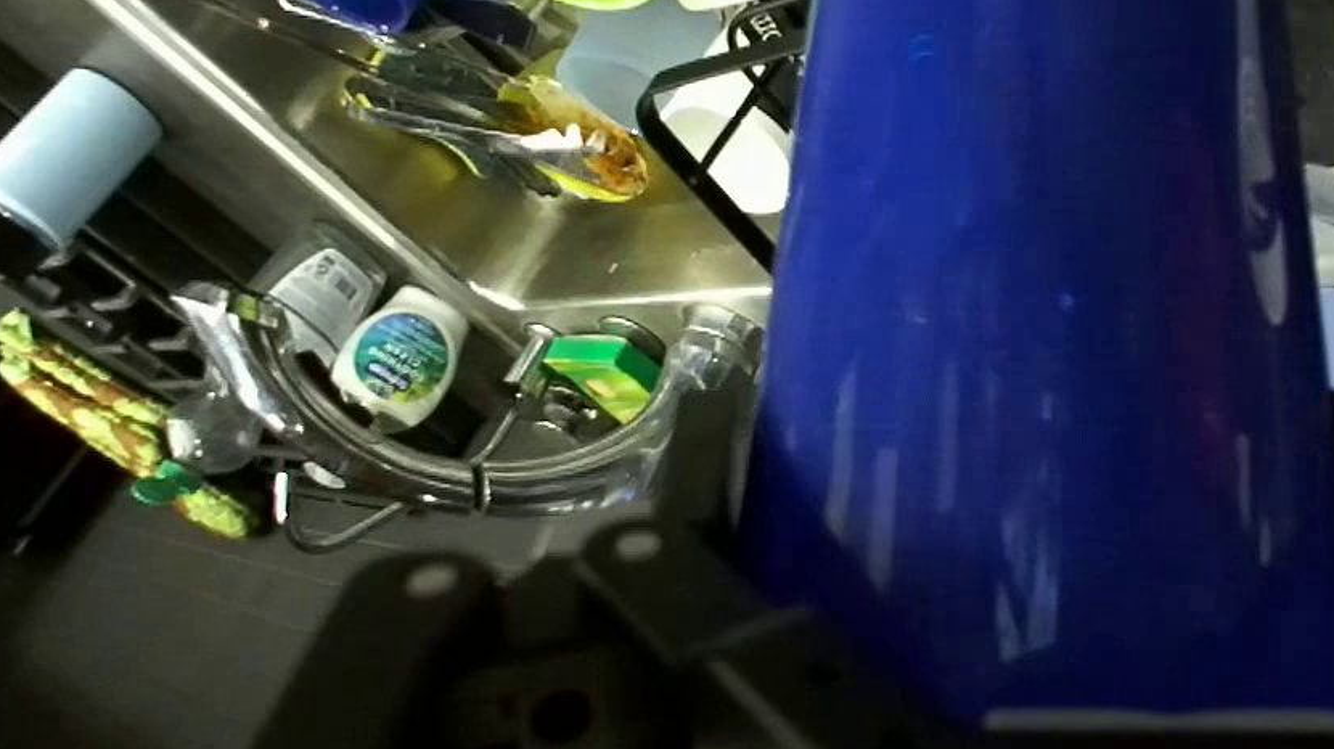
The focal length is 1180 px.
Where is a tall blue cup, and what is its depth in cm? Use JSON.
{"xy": [1043, 502], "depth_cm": 11.6}
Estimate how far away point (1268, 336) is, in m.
0.13
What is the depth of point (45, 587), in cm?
147.0
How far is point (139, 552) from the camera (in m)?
1.37
